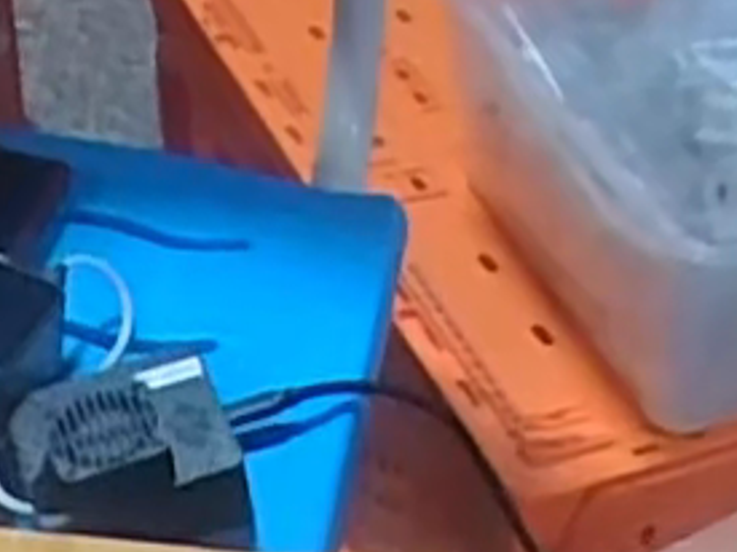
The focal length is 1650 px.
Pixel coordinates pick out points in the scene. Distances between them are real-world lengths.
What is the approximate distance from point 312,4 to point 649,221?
2.514ft

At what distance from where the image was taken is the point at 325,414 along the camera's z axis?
69.8 centimetres

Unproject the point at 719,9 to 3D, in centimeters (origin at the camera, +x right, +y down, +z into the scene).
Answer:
(21.1, -16.1, 99.1)

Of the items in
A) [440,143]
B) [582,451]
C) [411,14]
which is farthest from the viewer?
[411,14]

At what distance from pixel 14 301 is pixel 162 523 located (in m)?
0.13

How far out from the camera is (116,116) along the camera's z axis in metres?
2.12

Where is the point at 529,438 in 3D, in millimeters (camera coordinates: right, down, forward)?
(88, 88, 904)

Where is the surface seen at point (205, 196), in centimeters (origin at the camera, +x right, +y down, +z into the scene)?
(-8.3, -4.0, 83.0)

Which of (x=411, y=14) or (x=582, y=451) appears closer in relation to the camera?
(x=582, y=451)

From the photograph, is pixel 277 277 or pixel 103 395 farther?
pixel 277 277

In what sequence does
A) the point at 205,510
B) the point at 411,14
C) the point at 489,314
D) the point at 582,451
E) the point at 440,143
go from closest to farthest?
the point at 205,510, the point at 582,451, the point at 489,314, the point at 440,143, the point at 411,14

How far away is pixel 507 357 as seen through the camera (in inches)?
37.95

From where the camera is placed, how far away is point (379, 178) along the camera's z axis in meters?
1.17

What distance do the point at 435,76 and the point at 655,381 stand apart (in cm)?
46.4

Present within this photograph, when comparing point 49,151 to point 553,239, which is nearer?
point 49,151

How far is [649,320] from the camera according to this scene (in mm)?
912

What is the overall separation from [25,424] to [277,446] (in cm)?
10.3

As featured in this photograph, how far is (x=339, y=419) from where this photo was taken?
687 mm

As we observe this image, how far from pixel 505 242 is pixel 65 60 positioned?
134.6 cm

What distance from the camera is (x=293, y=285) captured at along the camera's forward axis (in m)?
0.81

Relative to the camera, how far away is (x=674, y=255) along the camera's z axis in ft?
2.77

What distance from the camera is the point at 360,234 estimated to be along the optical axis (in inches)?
33.00

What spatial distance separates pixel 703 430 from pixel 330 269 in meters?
0.25
